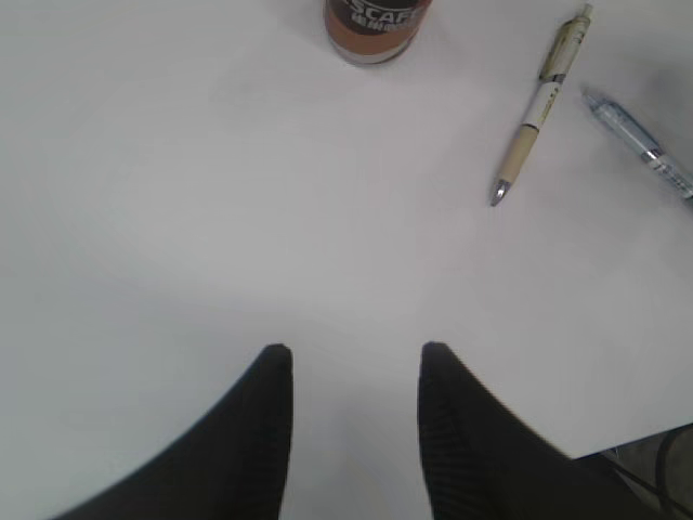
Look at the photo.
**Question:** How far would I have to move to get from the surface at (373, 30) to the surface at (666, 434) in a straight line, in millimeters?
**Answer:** The surface at (373, 30) and the surface at (666, 434) are 303 millimeters apart.

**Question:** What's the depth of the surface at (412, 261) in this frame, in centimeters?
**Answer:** The z-distance from the camera to the surface at (412, 261) is 32.2 centimeters.

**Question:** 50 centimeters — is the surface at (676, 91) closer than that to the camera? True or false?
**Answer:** true

